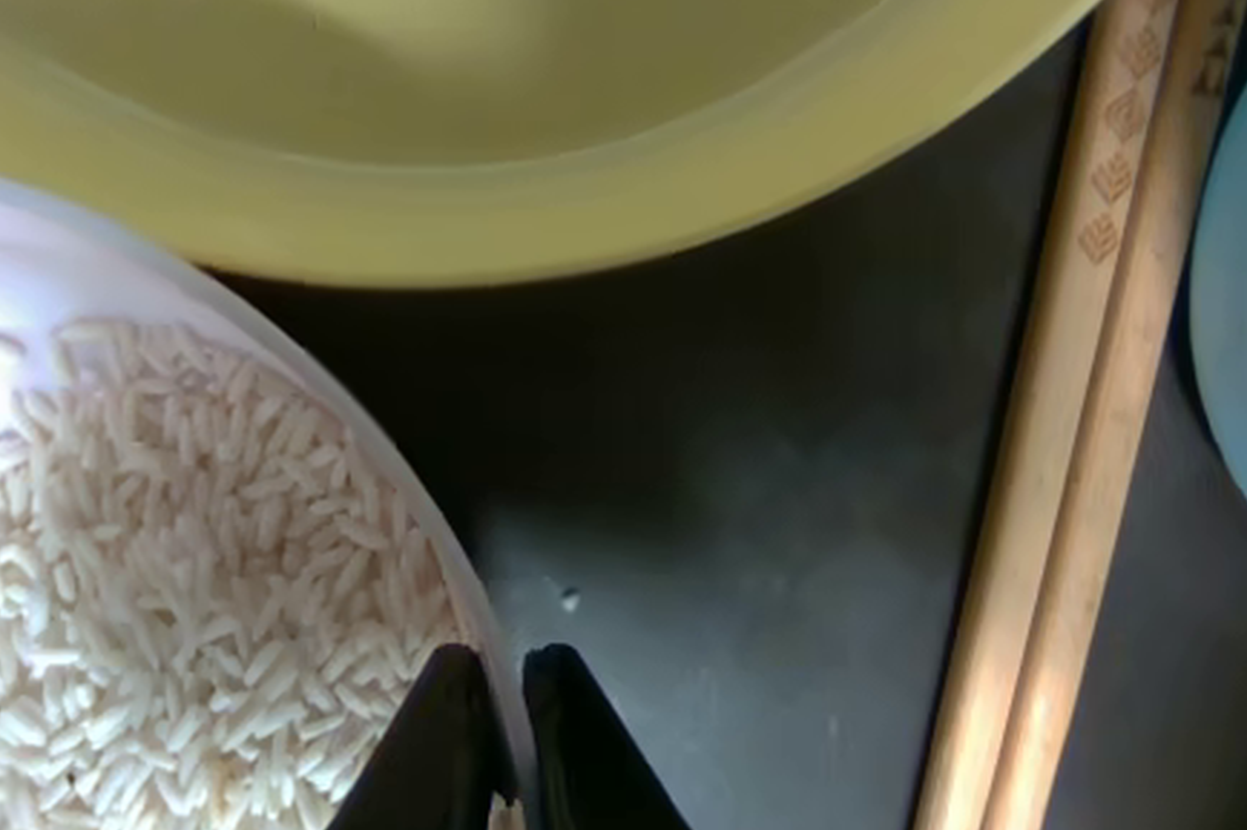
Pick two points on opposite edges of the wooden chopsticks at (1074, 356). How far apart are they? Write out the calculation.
Actual size ~ 1.8 cm
Opposite edges: (1021, 343), (1157, 377)
Size in the image = sqrt((1157 - 1021)**2 + (377 - 343)**2) = 140 px
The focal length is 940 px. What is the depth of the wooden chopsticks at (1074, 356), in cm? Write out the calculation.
Depth = focal length * actual size / size in the image = 940 * 1.8 / 140 = 12.1 cm
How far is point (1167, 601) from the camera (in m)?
0.121
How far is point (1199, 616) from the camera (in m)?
0.121
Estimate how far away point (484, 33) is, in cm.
10.6
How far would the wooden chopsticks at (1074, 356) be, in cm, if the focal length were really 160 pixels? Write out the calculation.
Depth = focal length * actual size / size in the image = 160 * 1.8 / 140 = 2.1 cm
